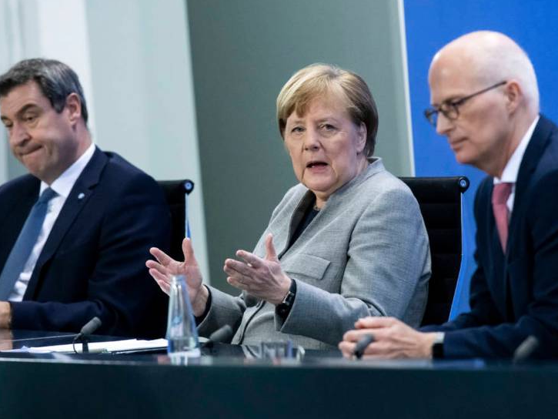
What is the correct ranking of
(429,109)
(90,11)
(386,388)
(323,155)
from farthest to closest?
(90,11)
(323,155)
(429,109)
(386,388)

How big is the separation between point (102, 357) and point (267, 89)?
18.1 feet

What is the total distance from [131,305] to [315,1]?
10.1ft

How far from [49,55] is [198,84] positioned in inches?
44.7

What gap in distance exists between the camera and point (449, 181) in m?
6.32

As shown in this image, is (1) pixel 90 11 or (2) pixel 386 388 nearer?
(2) pixel 386 388

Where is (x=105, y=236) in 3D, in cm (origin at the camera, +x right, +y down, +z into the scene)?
(-54, 9, 696)

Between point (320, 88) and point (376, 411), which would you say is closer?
point (376, 411)

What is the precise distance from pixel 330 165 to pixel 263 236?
1.56 feet

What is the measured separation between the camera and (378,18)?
9083 millimetres

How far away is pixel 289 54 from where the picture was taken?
983 cm

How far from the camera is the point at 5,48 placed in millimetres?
11959

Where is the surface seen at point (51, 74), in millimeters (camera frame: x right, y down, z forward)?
(-772, -459, 7526)

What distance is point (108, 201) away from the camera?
707cm

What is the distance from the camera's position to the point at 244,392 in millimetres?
4052

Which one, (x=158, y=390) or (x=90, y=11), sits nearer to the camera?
(x=158, y=390)

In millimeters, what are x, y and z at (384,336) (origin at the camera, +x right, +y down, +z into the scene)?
(200, 241, 4187)

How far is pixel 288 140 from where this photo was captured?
6.28m

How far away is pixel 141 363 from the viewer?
14.2ft

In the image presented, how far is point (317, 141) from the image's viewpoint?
6062 millimetres

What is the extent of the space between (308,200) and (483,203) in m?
1.62

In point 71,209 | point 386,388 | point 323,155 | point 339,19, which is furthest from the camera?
point 339,19

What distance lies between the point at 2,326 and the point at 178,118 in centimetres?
438
